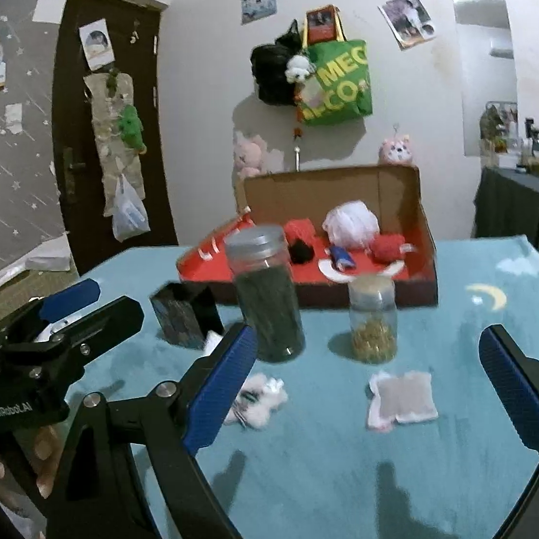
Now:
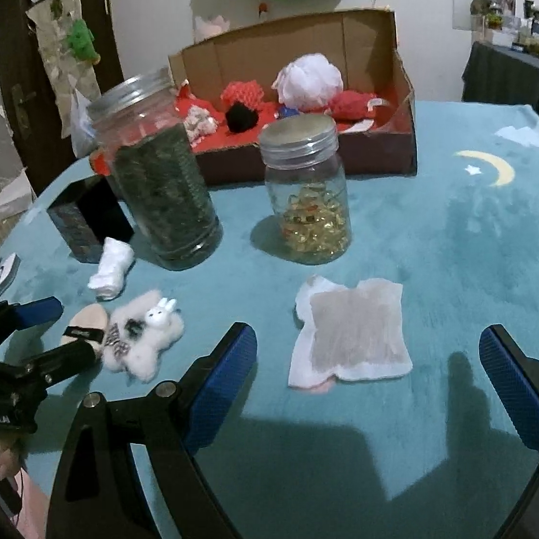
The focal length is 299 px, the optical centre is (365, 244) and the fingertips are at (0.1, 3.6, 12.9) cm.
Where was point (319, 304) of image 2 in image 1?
[382, 384]
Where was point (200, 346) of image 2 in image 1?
[300, 409]
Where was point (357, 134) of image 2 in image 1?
[399, 281]
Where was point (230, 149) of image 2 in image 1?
[311, 285]
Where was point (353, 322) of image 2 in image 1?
[404, 393]
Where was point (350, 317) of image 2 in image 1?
[402, 390]
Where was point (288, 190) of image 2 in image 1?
[359, 318]
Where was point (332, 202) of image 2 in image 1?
[388, 327]
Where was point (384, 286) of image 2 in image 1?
[420, 374]
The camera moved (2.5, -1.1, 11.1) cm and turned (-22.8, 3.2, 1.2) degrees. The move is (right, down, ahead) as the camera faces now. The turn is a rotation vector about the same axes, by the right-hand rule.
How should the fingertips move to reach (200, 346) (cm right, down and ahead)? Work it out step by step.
Match in image 1: (300, 409)
Lens distortion: too large to triangulate
Depth ≈ 13.5 cm
Right of the camera ≈ -8.8 cm
Down from the camera ≈ 5.4 cm
From the fingertips = (right, down, depth) − fingertips = (-8.8, 5.4, 13.5) − (0.1, 3.6, 12.9) = (-8.9, 1.8, 0.6) cm
Between the fingers? no
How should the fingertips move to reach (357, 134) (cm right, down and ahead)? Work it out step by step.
Match in image 1: (399, 281)
Lens distortion: too large to triangulate
Depth ≈ 20.6 cm
Right of the camera ≈ -0.6 cm
Down from the camera ≈ -8.0 cm
From the fingertips = (right, down, depth) − fingertips = (-0.6, -8.0, 20.6) − (0.1, 3.6, 12.9) = (-0.7, -11.6, 7.7) cm
Between the fingers? no
